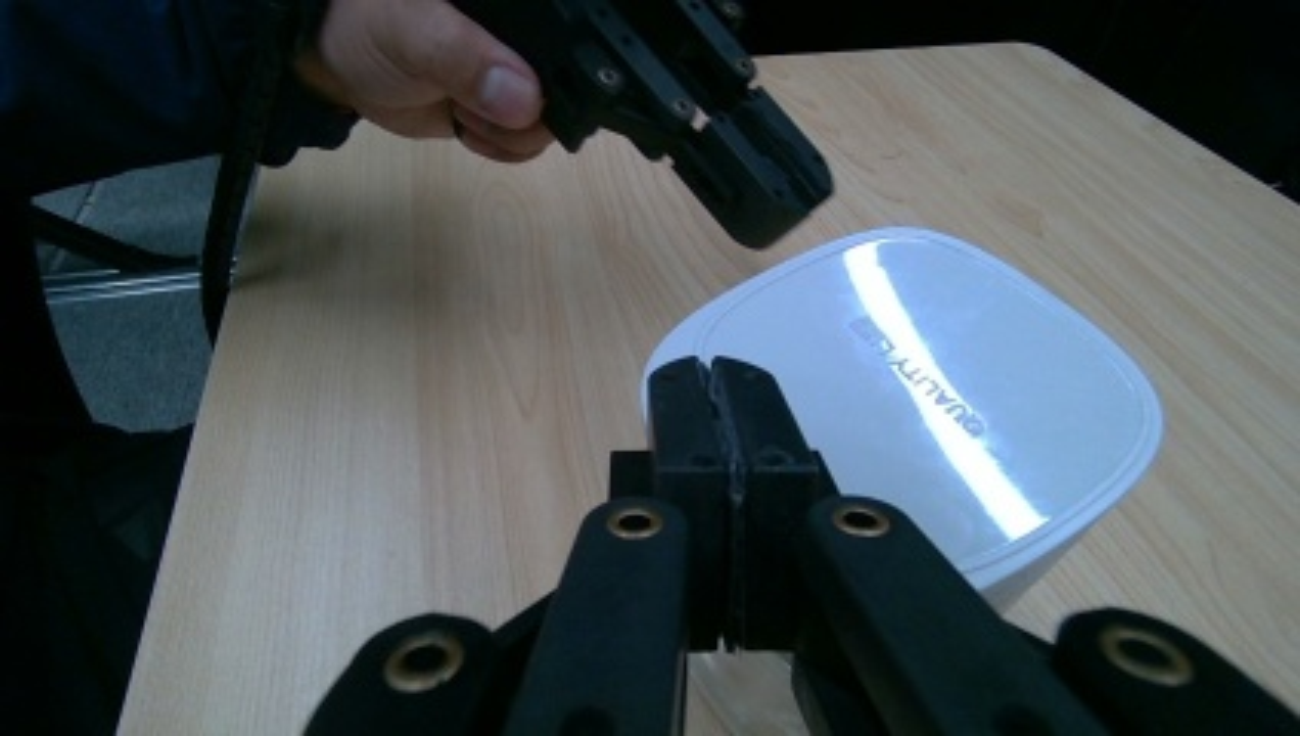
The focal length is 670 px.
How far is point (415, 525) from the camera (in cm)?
23.3
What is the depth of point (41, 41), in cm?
23.5
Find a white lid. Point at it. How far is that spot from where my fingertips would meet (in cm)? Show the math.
Where the fingertips would meet: at (701, 406), depth ≈ 11.2 cm
White lid: at (927, 329), depth ≈ 14.1 cm
Ahead = object depth - fingertip depth = 14.1 - 11.2 = 2.9 cm
Right of the fingertips ≈ 5.0 cm
Down from the fingertips ≈ -1.4 cm
Distance = √(ahead² + right² + down²) = √(2.9² + 5.0² + (-1.4)²) = 5.9 cm
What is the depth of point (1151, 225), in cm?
38.8
